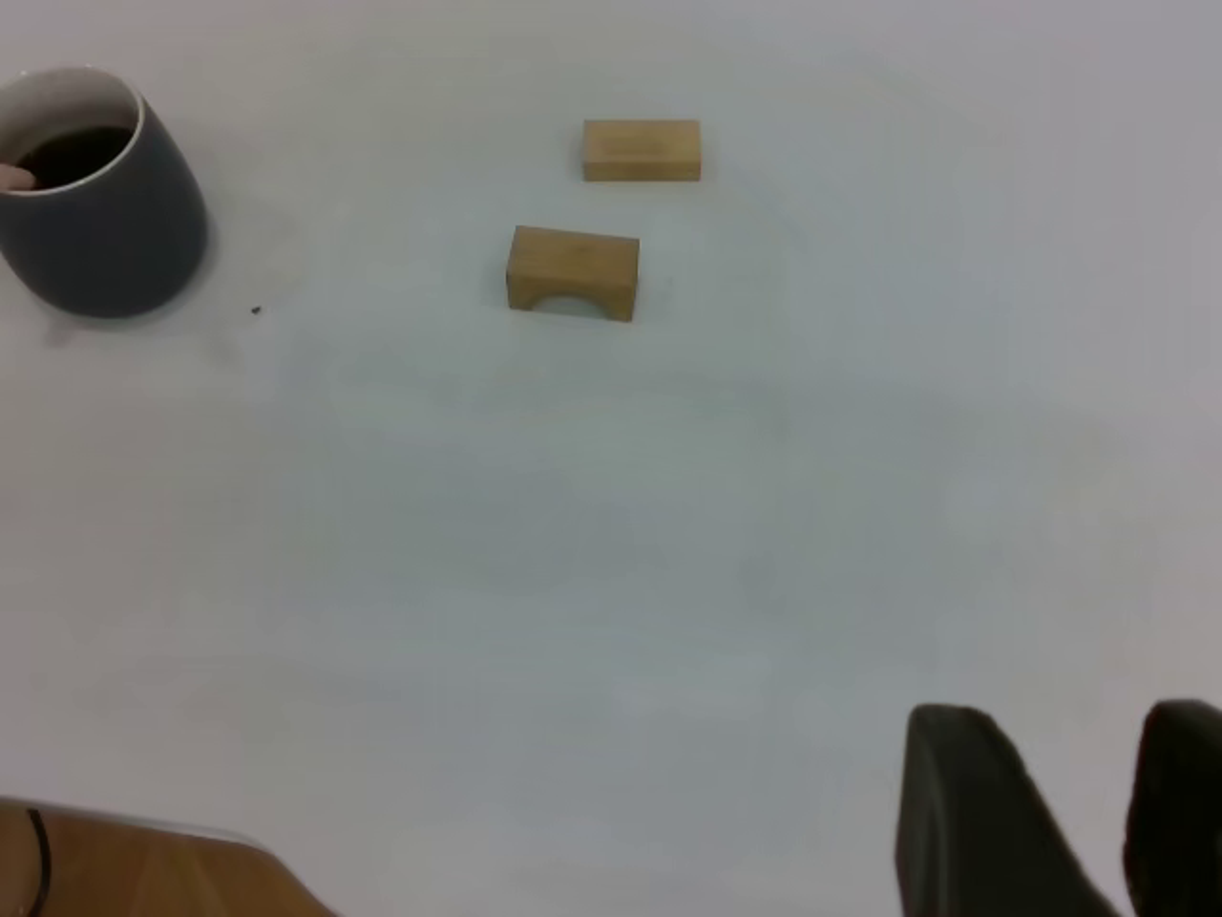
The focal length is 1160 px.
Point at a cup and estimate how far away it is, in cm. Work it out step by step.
Pixel: (105, 228)
Endpoints: (105, 73), (105, 318)
Apparent size = 318 - 73 = 245 px
Actual size ≈ 11.1 cm
Depth = focal length * actual size / apparent size = 1160 * 11.1 / 245 = 52.6 cm
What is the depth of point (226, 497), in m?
0.519
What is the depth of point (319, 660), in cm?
48.4
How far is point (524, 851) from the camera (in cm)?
44.9
